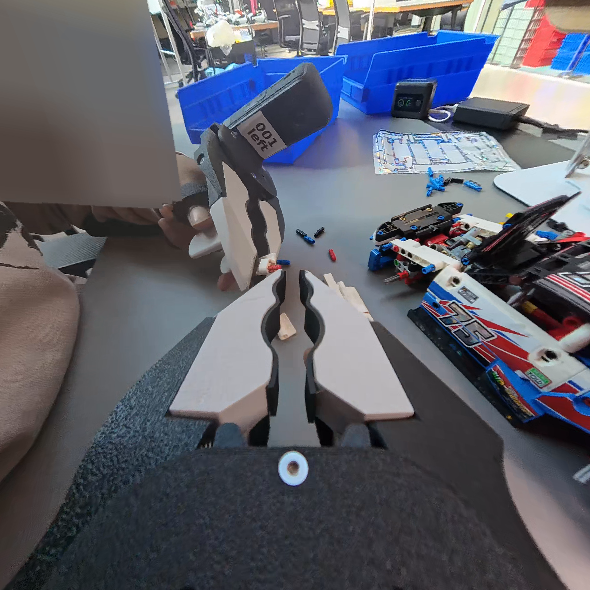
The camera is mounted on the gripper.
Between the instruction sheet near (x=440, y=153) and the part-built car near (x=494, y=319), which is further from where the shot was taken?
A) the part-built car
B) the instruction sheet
B

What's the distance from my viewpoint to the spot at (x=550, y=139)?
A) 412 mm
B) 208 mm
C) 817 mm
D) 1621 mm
A

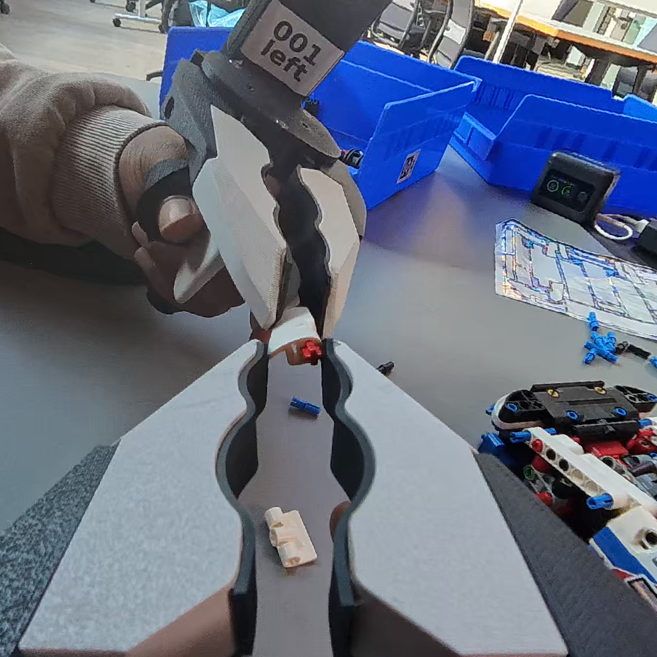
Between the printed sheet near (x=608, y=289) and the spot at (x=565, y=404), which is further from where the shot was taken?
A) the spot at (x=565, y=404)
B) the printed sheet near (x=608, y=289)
B

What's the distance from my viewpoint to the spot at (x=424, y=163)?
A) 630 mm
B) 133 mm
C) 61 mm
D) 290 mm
A

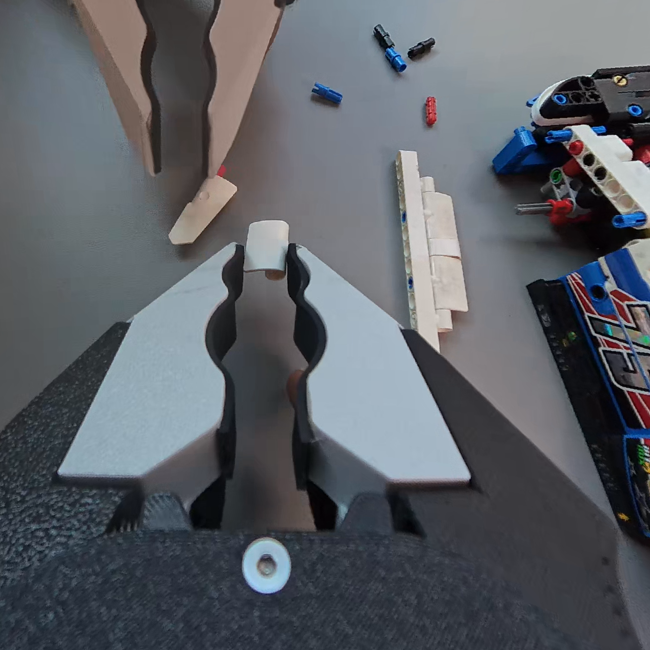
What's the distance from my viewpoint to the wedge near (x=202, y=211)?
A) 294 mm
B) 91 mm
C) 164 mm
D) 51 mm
C

